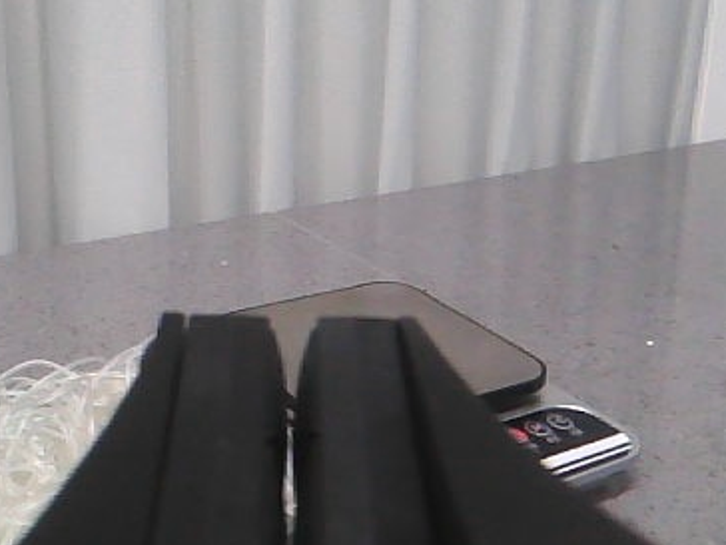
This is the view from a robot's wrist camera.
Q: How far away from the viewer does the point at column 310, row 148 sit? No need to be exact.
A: 89 cm
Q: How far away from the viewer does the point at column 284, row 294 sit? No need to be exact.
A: 69 cm
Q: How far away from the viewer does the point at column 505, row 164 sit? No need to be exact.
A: 102 cm
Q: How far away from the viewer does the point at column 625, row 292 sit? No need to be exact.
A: 72 cm
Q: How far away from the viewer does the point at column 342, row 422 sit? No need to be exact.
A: 10 cm
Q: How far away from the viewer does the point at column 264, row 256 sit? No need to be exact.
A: 76 cm
